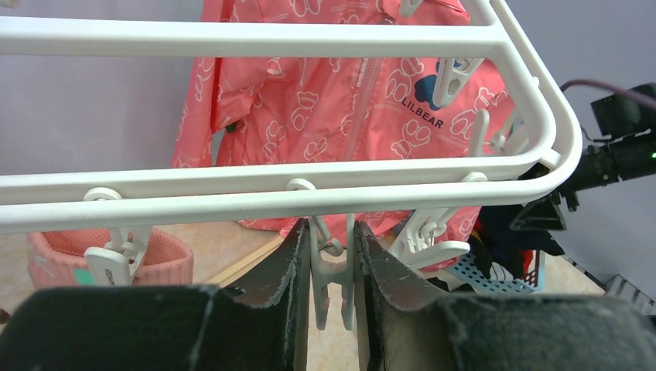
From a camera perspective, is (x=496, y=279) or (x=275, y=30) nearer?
(x=275, y=30)

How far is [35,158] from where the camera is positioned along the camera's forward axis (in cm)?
52.0

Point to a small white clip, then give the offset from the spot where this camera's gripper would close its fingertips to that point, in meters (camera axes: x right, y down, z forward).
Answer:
(333, 272), offset (0.000, 0.016, -0.013)

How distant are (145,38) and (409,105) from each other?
13.78 inches

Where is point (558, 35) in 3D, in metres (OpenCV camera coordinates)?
(0.448, -0.299, 0.659)

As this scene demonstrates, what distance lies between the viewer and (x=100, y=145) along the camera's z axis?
573 millimetres

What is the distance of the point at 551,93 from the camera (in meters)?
0.157

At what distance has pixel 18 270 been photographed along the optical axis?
473mm

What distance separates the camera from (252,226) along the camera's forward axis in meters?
0.617

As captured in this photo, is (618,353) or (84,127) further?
(84,127)

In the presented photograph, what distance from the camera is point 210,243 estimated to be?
1.900ft

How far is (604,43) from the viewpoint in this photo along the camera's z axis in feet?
2.050

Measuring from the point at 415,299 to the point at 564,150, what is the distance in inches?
5.11

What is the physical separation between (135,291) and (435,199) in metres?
0.118

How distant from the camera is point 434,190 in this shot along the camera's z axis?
0.437ft

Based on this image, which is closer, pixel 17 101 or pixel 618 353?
pixel 618 353

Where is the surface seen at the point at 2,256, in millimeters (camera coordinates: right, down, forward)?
(-481, 104, 481)

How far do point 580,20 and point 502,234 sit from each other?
0.439 m
